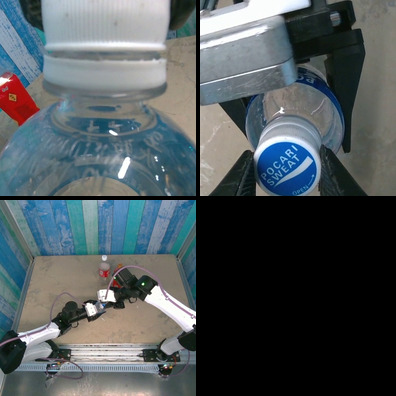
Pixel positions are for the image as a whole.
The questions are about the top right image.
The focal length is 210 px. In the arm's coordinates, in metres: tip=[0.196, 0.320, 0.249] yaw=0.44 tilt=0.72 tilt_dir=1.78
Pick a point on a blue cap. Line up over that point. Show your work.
Blue cap: at (287, 168)
Going straight down, the gripper lands at: (288, 160)
Gap right in the image: about -0.002 m
Gap up in the image: about -0.002 m
Image right, in the arm's axes = (cos(yaw), sin(yaw)) = (cos(0.44), sin(0.44)) = (0.905, 0.426)
Image up, in the arm's axes = (-sin(yaw), cos(yaw)) = (-0.426, 0.905)
Move = gap right * image right + gap up * image up = -0.002 * (0.905, 0.426) + (-0.002) * (-0.426, 0.905) = (-0.001, -0.003) m
New position = tip + move = (0.196, 0.320) + (-0.001, -0.003) = (0.195, 0.317) m
Distance to move = sqrt((-0.001)^2 + (-0.003)^2) = 0.003 m
Already lined up (within 0.02 m)? 0.003 < 0.02, so yes
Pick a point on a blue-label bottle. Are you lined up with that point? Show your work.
Blue-label bottle: at (298, 101)
Going straight down, the gripper lands at: (288, 160)
Gap right in the image: about 0.010 m
Gap up in the image: about 0.030 m
Image right, in the arm's axes = (cos(yaw), sin(yaw)) = (cos(0.44), sin(0.44)) = (0.905, 0.426)
Image up, in the arm's axes = (-sin(yaw), cos(yaw)) = (-0.426, 0.905)
Move = gap right * image right + gap up * image up = 0.010 * (0.905, 0.426) + 0.030 * (-0.426, 0.905) = (-0.004, 0.031) m
New position = tip + move = (0.196, 0.320) + (-0.004, 0.031) = (0.192, 0.351) m
Distance to move = sqrt((-0.004)^2 + 0.031^2) = 0.031 m
Lined up (within 0.02 m)? 0.031 >= 0.02, so no
